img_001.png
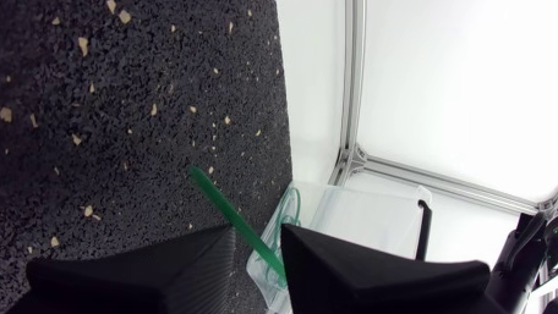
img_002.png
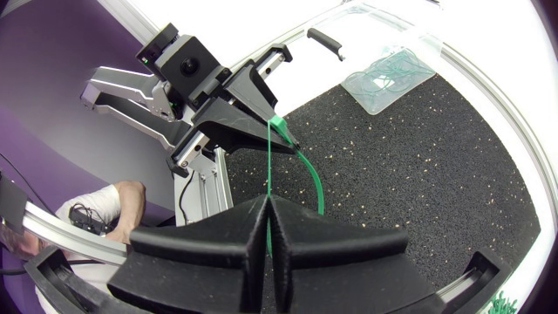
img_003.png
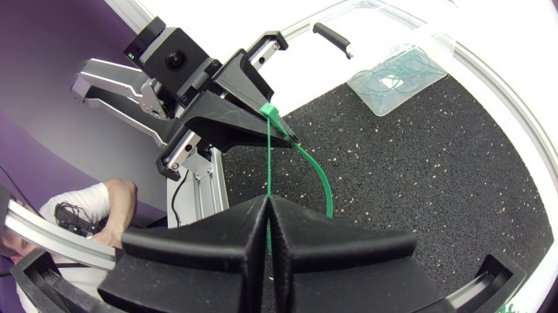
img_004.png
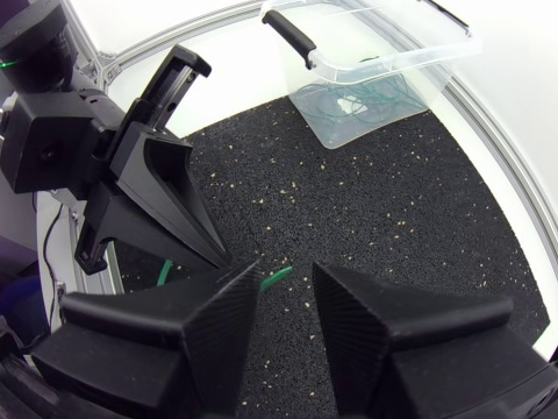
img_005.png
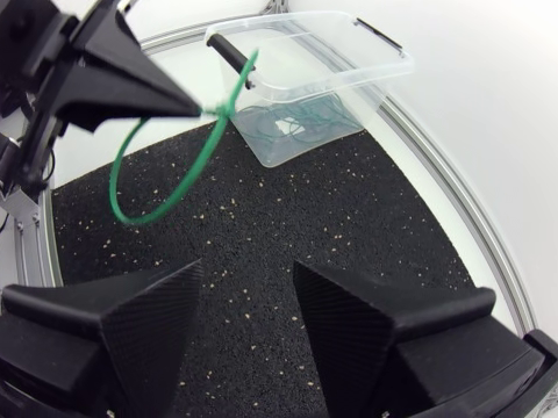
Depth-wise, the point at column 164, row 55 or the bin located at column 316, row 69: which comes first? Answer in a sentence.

Pretty sure it's the bin located at column 316, row 69.

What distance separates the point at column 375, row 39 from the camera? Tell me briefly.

Depth: 369 mm.

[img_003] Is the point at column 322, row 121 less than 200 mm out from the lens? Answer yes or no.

No.

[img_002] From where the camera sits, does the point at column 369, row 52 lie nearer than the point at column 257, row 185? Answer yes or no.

Yes.

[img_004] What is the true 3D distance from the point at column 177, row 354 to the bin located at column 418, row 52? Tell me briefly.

About 314 mm, straight-line.

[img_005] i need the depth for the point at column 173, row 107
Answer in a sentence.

I'd estimate 116 mm.

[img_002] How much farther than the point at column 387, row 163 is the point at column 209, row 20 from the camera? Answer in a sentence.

The point at column 209, row 20 is 268 mm farther back.

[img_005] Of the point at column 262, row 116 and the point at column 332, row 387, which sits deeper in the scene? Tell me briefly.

the point at column 262, row 116

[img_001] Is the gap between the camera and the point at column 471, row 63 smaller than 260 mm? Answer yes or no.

No.

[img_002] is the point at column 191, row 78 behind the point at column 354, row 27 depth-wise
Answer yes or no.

No.

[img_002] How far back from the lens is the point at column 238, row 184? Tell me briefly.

Maybe 461 mm.

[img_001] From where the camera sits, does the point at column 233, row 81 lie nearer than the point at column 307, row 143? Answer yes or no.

Yes.

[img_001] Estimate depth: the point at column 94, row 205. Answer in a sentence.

The point at column 94, row 205 sits about 102 mm away.

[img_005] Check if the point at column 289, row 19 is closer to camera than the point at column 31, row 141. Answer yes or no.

No.

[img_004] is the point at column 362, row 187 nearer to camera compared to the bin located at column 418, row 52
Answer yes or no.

No.

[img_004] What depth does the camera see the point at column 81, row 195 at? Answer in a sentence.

That's 123 mm.

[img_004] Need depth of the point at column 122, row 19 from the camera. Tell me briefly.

Maybe 442 mm.

